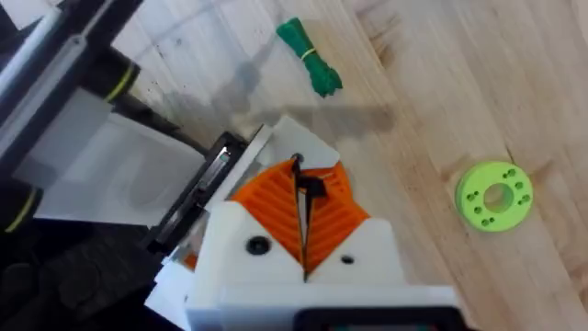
Seen from the camera, the spot at <567, 298> lies at a depth of 45.1cm.
The distance of the spot at <376, 88> from the spot at <567, 298> is about 38.3cm.
In the real scene, the spot at <555, 225> and the spot at <528, 55> are separated by 22.2cm, point to point.
The spot at <528, 55> lies at roughly 40.8cm from the camera.
From the lens, the spot at <376, 88> is about 41.2cm away.
The distance of the spot at <457, 256> from the spot at <447, 127> is about 17.0cm.
